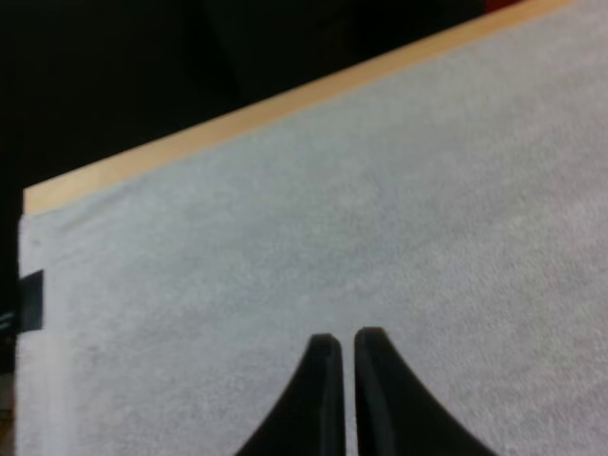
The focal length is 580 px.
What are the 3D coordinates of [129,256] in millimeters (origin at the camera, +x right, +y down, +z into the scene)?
(-194, 19, 603)

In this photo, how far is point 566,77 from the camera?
0.626 meters

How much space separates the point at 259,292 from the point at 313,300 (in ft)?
0.177

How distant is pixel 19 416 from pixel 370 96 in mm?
488

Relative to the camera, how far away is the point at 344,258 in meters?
0.538

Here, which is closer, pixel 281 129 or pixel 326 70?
pixel 281 129

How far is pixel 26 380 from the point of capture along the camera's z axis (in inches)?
20.92

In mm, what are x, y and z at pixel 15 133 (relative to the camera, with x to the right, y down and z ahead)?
(-427, -149, 829)

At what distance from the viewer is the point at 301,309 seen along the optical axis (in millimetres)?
513

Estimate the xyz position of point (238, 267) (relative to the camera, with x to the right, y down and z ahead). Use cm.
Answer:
(-7.5, 2.8, 56.1)

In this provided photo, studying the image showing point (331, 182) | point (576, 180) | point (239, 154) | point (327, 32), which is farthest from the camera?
point (327, 32)

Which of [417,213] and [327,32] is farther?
[327,32]

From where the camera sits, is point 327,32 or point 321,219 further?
point 327,32

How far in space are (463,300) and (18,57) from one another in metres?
0.668

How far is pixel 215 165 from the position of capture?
665mm

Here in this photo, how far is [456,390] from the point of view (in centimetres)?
43.4

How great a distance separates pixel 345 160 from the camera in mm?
623

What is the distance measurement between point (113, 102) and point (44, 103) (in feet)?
0.317

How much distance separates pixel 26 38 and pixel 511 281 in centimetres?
67.9

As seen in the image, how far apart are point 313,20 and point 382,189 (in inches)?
11.21

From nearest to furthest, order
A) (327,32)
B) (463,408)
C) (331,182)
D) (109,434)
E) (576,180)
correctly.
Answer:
1. (463,408)
2. (109,434)
3. (576,180)
4. (331,182)
5. (327,32)

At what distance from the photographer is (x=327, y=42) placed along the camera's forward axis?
0.758 m

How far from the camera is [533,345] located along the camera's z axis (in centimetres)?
44.4
